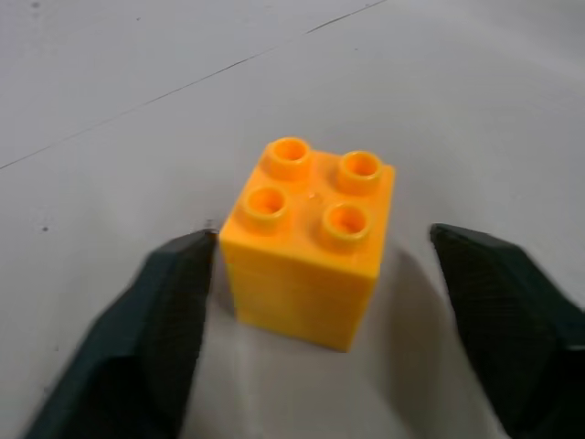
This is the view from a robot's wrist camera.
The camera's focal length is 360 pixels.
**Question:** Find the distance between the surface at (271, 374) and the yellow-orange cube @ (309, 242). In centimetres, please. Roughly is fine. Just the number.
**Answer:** 4

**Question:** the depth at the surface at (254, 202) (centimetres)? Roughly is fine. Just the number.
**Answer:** 8

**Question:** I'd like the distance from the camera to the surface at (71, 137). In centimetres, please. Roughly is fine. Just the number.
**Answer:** 15

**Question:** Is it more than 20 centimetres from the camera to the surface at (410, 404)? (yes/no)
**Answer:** No

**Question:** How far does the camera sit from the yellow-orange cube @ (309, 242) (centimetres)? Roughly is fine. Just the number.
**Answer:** 8

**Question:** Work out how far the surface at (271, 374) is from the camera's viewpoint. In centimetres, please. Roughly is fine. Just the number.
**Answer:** 10

